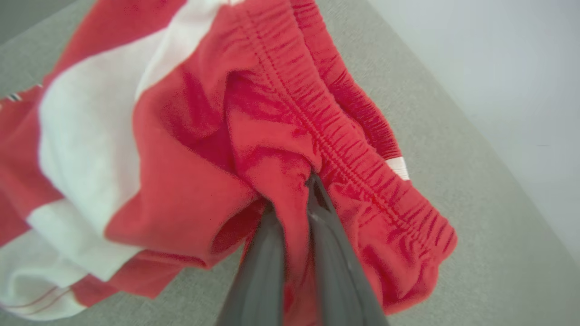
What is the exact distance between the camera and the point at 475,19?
0.996 ft

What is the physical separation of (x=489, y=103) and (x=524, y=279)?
0.293 meters

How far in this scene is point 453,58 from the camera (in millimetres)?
354

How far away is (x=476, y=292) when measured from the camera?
0.752 feet

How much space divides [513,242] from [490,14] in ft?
1.074

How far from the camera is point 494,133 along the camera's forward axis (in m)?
0.419

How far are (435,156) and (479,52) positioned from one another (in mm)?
221

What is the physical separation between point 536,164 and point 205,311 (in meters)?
0.635

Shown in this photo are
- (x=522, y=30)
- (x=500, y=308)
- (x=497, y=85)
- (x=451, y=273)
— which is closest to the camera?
(x=451, y=273)

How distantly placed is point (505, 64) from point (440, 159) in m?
0.224

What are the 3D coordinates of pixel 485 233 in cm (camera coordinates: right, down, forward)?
(24.6, 7.9, 26.8)

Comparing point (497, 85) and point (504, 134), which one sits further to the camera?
point (504, 134)

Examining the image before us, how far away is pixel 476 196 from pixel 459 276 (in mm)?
121

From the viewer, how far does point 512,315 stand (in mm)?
253

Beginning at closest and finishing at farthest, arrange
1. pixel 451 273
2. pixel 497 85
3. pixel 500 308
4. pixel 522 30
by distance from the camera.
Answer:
pixel 451 273 < pixel 500 308 < pixel 522 30 < pixel 497 85

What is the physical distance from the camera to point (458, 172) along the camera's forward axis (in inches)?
10.96

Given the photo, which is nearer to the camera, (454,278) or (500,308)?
(454,278)

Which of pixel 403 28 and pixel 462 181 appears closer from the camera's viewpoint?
pixel 462 181

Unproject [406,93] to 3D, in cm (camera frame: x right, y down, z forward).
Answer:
(14.2, -9.7, 26.7)

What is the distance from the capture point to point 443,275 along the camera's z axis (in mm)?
213

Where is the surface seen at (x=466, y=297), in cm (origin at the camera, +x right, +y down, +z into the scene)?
(18.3, 13.2, 21.9)

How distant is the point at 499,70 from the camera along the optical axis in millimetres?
337

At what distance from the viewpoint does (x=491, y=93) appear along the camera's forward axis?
1.203 ft
